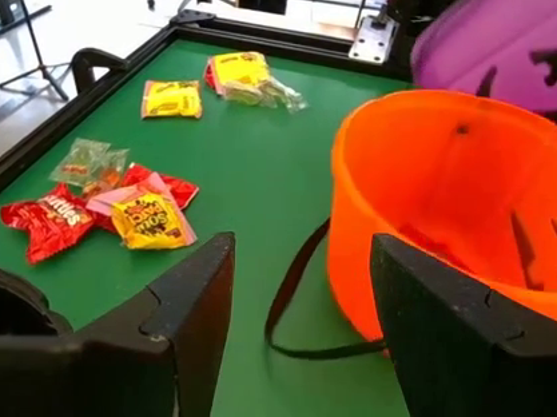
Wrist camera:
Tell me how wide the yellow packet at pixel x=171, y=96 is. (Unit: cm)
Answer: 7.0 cm
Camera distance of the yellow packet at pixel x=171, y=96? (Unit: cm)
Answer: 54.4 cm
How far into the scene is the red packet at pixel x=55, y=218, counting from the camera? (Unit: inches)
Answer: 14.8 in
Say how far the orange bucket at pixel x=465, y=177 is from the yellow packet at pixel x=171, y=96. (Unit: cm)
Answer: 34.9 cm
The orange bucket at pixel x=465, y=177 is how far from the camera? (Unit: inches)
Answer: 14.2 in
